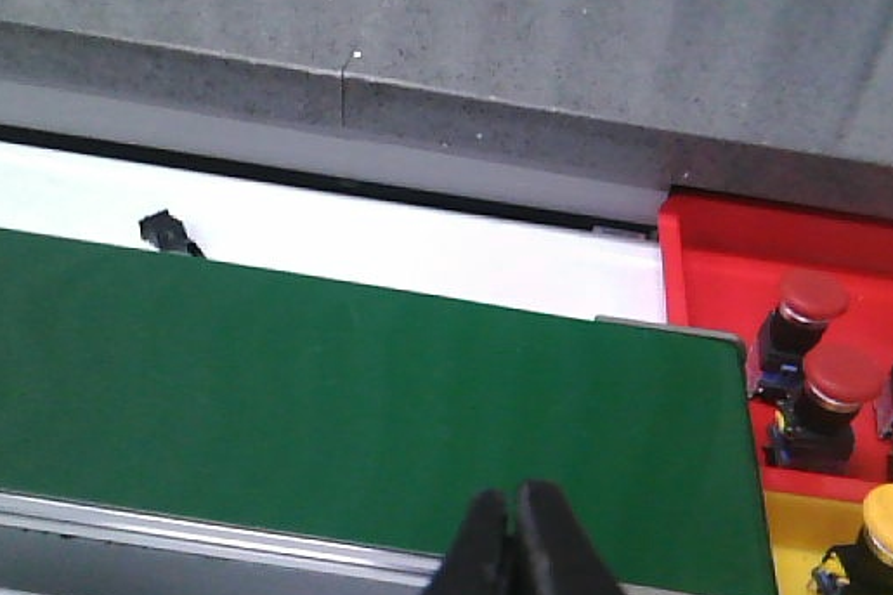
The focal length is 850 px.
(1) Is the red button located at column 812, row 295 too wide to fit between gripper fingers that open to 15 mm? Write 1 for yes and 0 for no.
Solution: 1
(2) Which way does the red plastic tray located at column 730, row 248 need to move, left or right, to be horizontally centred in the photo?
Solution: left
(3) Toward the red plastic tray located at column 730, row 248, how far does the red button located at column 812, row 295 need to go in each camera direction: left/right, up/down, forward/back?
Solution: 6 mm to the left, then 37 mm up, then 148 mm forward
